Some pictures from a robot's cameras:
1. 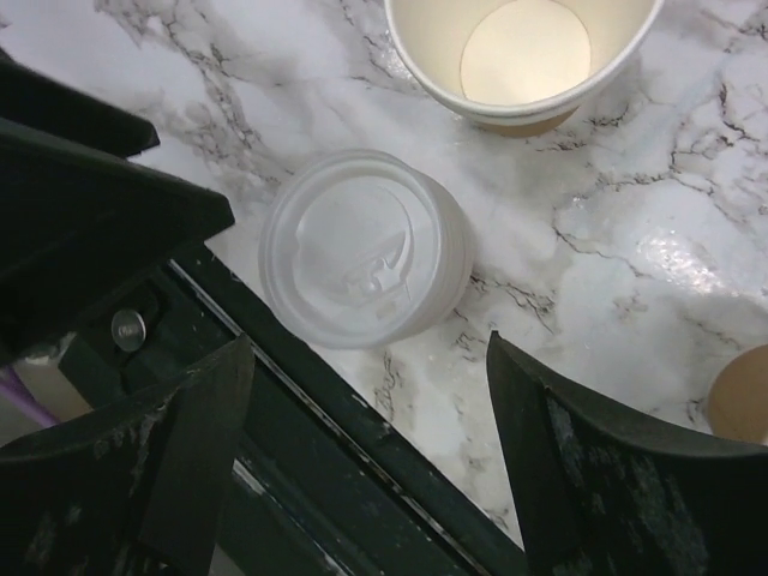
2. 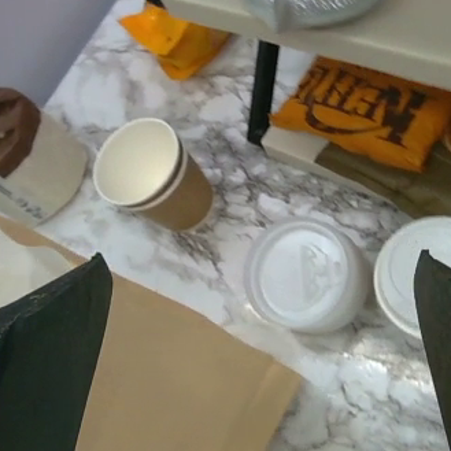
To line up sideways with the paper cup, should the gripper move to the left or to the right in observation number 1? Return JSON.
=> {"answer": "right"}
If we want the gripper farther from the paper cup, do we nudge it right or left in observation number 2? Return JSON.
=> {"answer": "right"}
